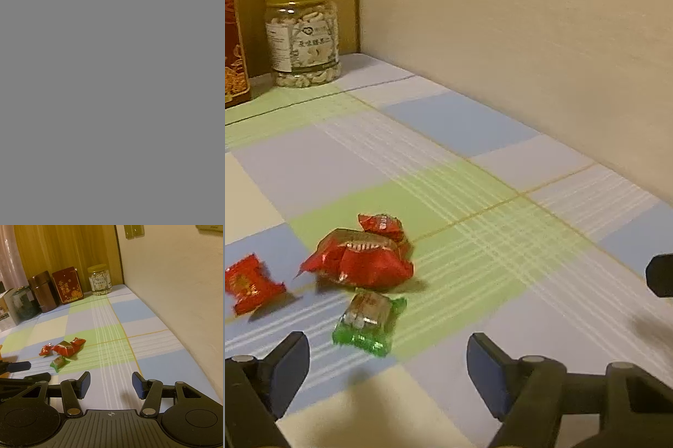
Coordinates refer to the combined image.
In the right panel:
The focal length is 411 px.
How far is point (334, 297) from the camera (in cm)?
24.9
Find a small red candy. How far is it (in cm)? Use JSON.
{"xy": [248, 283], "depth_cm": 23.4}
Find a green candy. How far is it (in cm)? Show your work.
Position in the image: (369, 317)
Edges: (360, 348), (377, 293)
Apparent span = sqrt((377 - 360)^2 + (348 - 293)^2) = 58 px
True span ≈ 3.3 cm
Depth = focal length * true span / apparent span = 411 * 3.3 / 58 = 23.4 cm
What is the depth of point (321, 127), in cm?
42.9
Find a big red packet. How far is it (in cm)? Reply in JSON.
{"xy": [359, 263], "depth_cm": 23.6}
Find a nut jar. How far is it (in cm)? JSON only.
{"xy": [302, 36], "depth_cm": 47.8}
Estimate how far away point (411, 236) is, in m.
0.292
